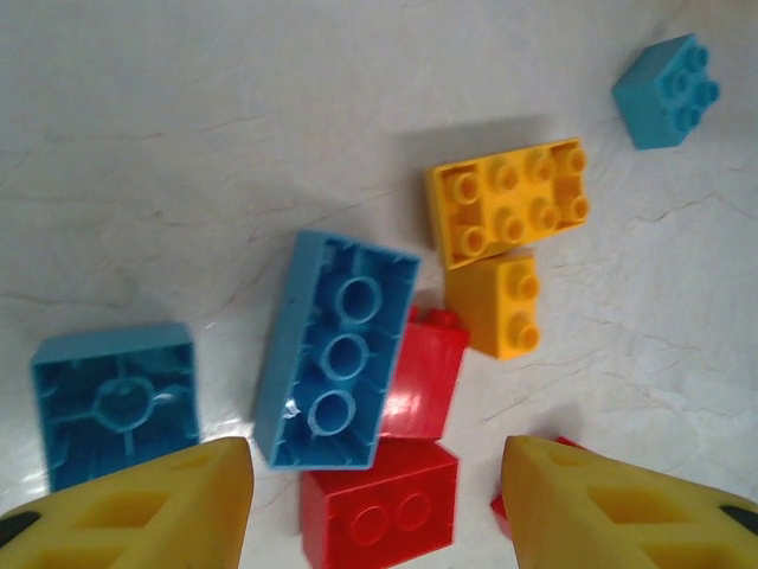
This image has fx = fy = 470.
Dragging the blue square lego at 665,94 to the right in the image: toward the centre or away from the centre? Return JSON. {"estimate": "away from the centre"}
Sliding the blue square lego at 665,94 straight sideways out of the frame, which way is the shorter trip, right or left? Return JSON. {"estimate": "right"}
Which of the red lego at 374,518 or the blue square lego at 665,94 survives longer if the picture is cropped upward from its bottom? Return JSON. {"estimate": "the blue square lego"}
